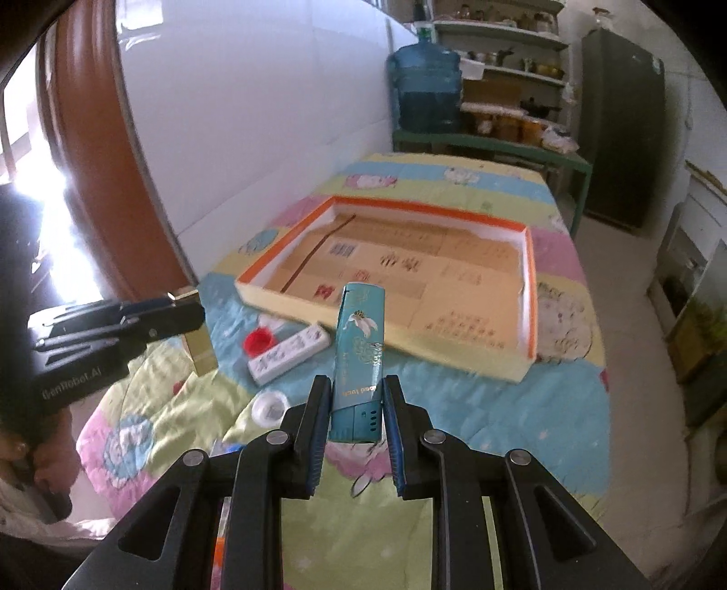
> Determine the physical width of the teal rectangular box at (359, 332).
The breadth of the teal rectangular box at (359, 332) is about 0.021 m.
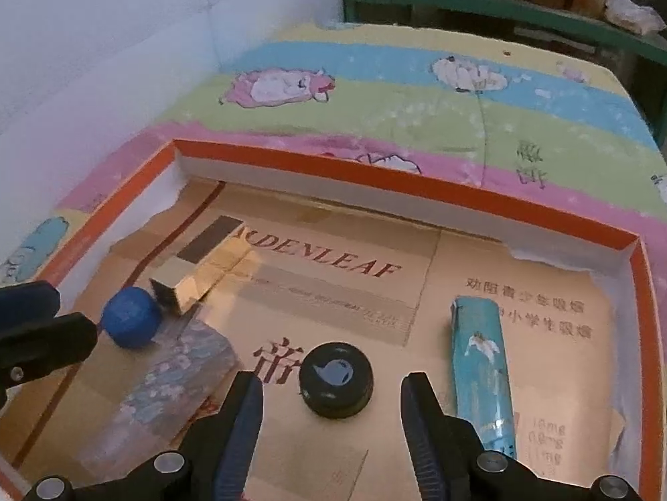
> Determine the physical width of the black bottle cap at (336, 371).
The breadth of the black bottle cap at (336, 371) is about 0.029 m.
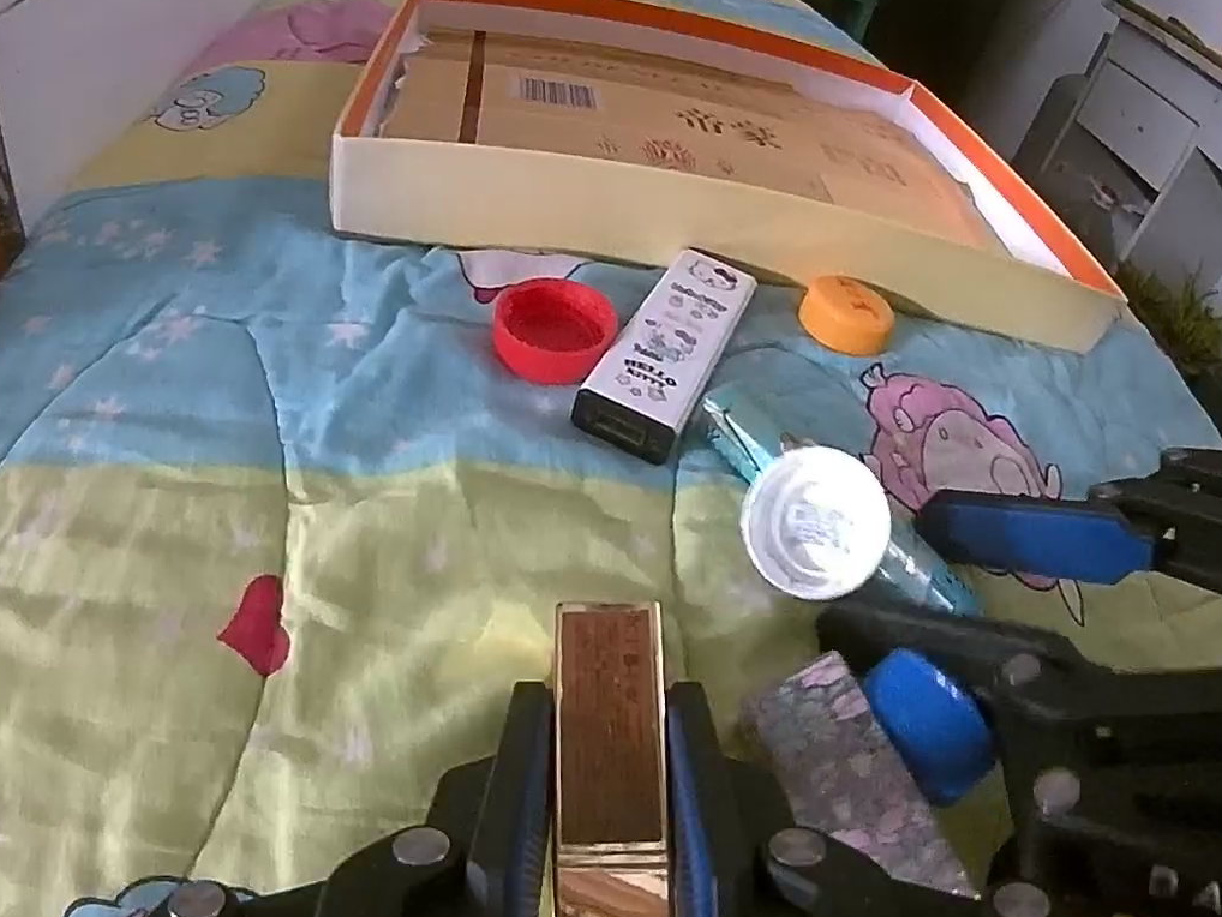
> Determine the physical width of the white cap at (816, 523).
The breadth of the white cap at (816, 523) is about 0.032 m.
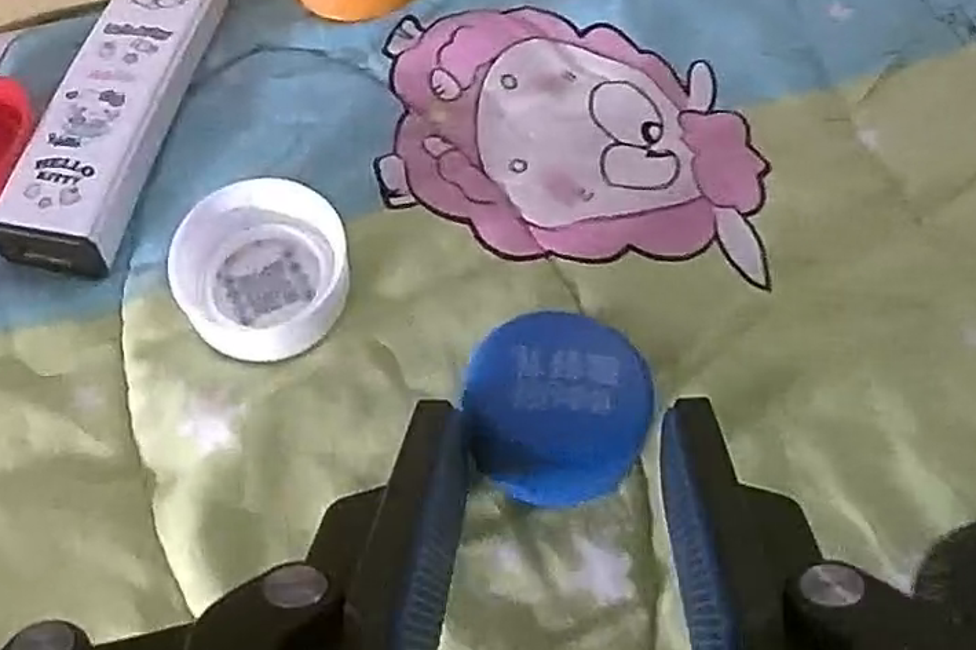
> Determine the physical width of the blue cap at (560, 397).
The breadth of the blue cap at (560, 397) is about 0.028 m.
